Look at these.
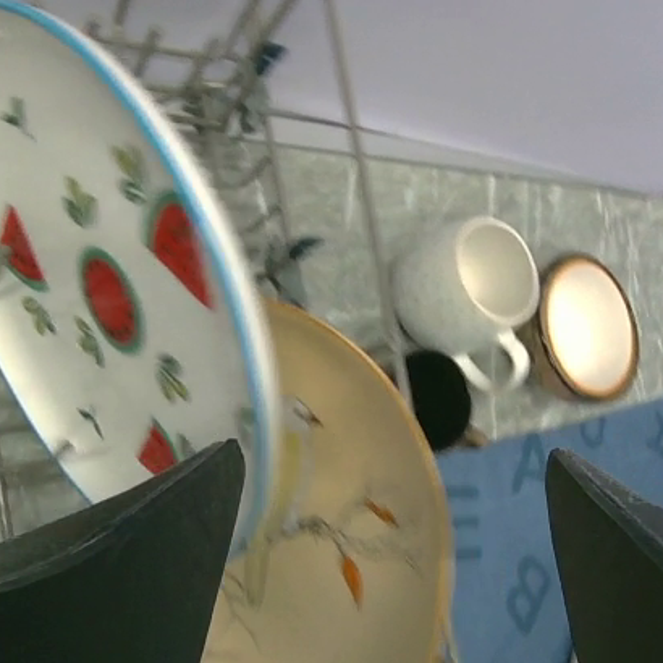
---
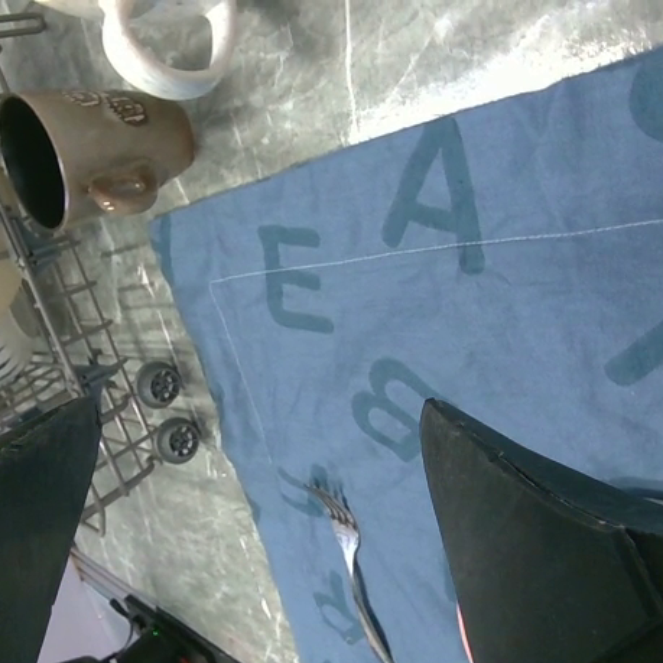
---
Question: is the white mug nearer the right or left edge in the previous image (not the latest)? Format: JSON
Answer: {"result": "right"}

